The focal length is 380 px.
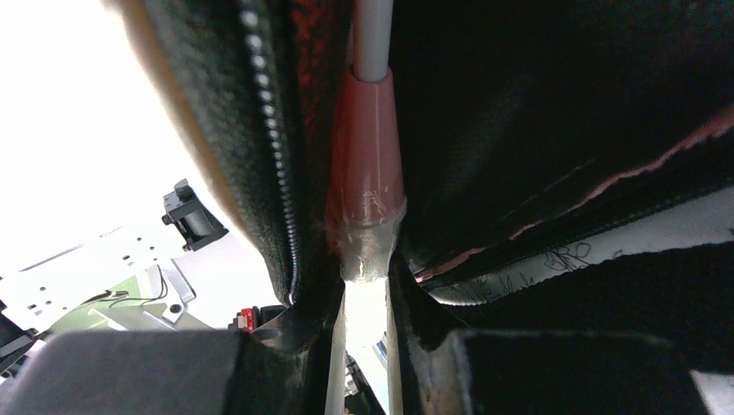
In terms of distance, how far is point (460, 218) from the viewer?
125 millimetres

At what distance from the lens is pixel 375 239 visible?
0.379 ft

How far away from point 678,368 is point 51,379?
0.175 ft

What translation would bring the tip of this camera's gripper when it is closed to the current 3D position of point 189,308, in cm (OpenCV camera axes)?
(-44.6, 22.0, 77.1)

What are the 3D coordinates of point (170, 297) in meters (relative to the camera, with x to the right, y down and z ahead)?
(-0.478, 0.205, 0.887)

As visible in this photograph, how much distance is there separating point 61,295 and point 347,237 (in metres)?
0.492

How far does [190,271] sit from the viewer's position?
87.4 centimetres

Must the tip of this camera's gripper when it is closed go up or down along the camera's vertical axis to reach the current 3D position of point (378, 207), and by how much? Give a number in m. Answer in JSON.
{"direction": "up", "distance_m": 0.019}

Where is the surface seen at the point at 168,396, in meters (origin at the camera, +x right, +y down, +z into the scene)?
(-0.018, 0.017, 0.033)

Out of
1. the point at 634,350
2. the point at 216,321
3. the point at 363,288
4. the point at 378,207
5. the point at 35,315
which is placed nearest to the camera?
the point at 634,350

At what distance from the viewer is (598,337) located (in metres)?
0.033

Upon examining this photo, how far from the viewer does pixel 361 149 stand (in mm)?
97

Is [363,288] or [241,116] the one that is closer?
[241,116]

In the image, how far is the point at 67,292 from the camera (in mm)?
441

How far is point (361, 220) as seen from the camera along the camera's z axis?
10.9 centimetres

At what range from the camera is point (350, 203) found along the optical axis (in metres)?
0.106

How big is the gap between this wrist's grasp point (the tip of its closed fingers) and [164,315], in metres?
0.916

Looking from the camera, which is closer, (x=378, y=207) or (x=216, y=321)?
(x=378, y=207)

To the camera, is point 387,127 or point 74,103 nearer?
point 387,127

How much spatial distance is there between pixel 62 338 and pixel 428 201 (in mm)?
102

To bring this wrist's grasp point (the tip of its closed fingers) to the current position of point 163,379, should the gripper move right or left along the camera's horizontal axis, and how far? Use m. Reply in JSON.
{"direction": "left", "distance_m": 0.018}

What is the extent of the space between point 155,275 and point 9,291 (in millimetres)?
450

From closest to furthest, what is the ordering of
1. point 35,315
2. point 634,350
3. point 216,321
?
point 634,350
point 35,315
point 216,321

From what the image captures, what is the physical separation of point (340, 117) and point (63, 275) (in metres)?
0.500

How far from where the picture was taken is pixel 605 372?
0.031m

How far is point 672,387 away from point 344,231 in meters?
0.090

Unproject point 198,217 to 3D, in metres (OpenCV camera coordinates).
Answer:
(-0.224, 0.007, 0.486)
